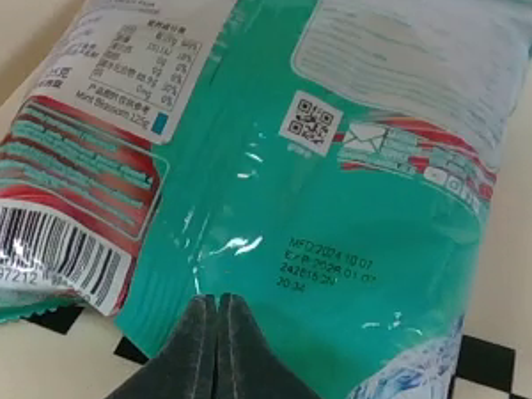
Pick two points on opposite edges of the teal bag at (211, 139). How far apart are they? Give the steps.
Actual size ≈ 10.5 cm
Edge pixels: (33, 88), (484, 219)
Apparent size = √((484 - 33)² + (219 - 88)²) = 470 px
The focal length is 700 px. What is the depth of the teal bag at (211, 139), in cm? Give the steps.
Depth = focal length × actual size / apparent size = 700 × 10.5 / 470 = 15.6 cm
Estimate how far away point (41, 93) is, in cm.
16.0
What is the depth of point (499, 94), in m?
0.165
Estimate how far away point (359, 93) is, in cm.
15.7
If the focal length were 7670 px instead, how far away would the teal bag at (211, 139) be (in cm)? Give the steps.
Depth = focal length × actual size / apparent size = 7670 × 10.5 / 470 = 171.4 cm
